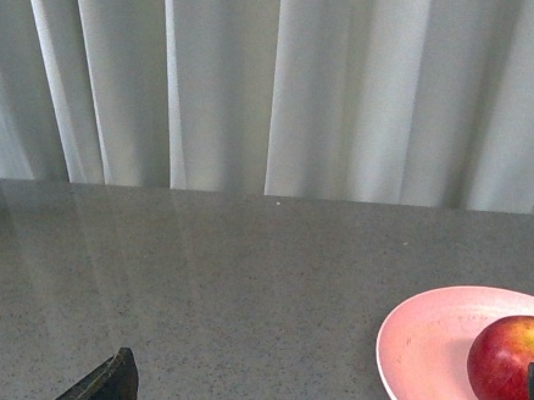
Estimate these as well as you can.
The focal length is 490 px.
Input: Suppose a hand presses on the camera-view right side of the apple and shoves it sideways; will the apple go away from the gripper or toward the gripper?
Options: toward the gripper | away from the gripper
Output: toward the gripper
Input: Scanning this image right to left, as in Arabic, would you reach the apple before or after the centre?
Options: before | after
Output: before
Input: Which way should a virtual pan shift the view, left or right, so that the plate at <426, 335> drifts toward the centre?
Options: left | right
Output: right
